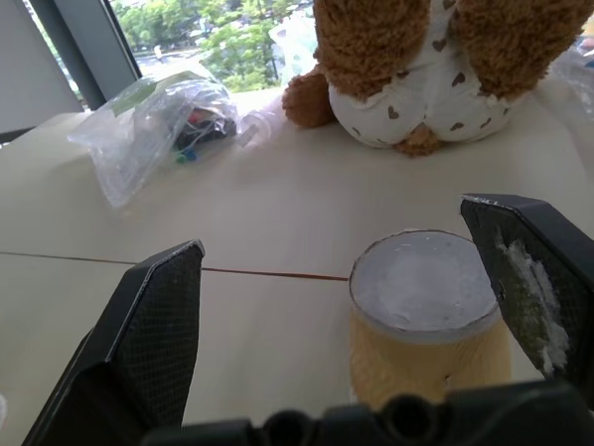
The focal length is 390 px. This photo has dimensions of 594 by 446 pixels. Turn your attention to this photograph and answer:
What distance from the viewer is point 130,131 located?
47.6cm

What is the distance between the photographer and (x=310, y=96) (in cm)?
41.9

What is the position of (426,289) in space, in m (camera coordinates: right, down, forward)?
(0.045, 0.023, 0.136)

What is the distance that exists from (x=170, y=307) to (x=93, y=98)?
116.9 centimetres

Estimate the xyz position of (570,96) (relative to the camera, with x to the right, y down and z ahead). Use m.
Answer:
(0.256, -0.118, 0.367)

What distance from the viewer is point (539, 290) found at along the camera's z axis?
68mm

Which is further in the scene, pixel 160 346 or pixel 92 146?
pixel 92 146

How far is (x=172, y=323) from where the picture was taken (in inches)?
3.01

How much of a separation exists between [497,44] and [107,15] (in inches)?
41.98

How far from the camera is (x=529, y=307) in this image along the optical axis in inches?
2.83

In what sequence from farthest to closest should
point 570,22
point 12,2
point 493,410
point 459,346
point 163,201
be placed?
point 12,2, point 163,201, point 570,22, point 459,346, point 493,410

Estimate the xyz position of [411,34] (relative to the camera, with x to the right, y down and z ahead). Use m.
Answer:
(0.077, -0.127, 0.263)

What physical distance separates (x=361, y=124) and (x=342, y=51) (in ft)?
0.252

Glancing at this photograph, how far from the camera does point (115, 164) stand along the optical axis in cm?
44.9

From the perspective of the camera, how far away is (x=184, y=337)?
81mm

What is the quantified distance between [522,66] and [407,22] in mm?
87

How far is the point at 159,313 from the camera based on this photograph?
0.235ft

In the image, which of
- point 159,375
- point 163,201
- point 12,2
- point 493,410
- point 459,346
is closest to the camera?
point 493,410

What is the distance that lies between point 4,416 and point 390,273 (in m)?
0.243

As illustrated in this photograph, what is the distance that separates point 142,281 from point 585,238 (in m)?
0.077

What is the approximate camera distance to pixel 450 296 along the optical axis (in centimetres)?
13.2

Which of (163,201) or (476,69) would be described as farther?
(163,201)

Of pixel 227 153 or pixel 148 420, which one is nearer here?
pixel 148 420
